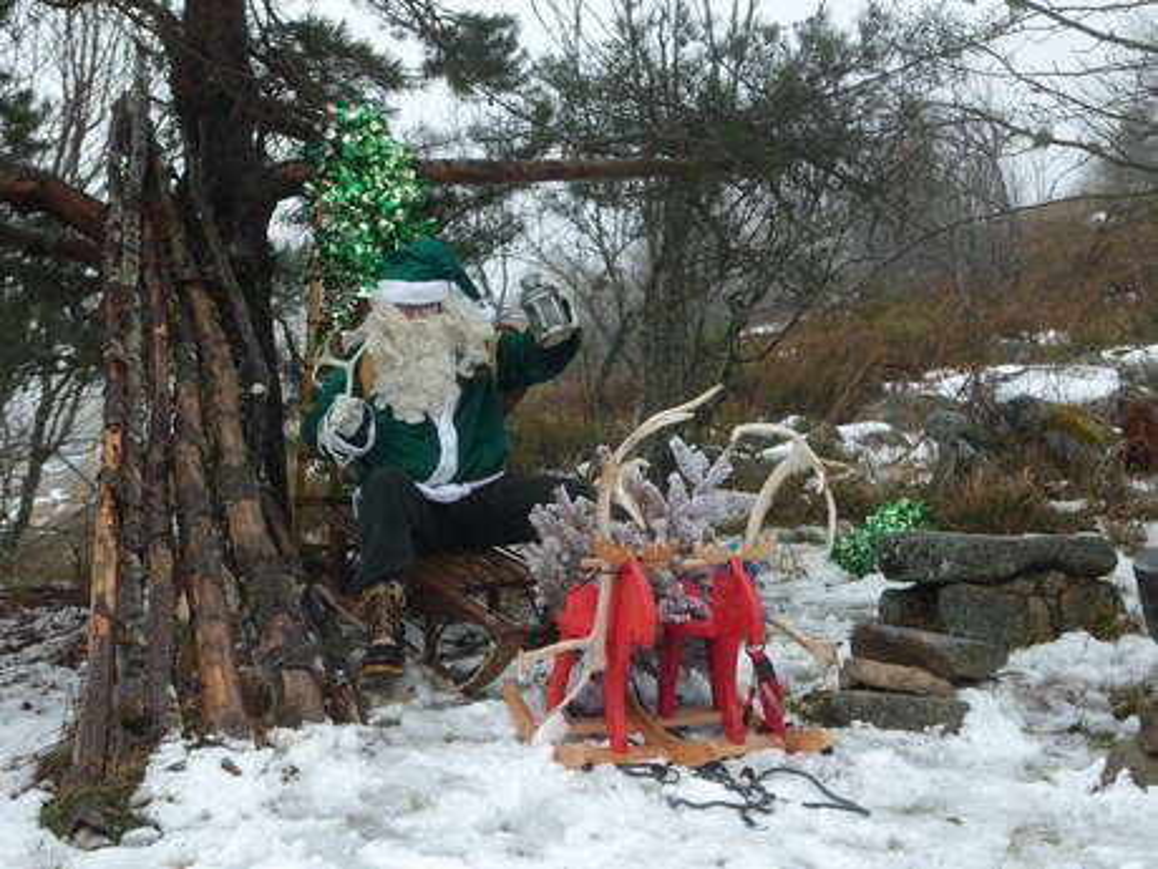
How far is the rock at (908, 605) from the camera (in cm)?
468.8
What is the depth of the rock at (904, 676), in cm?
365.0
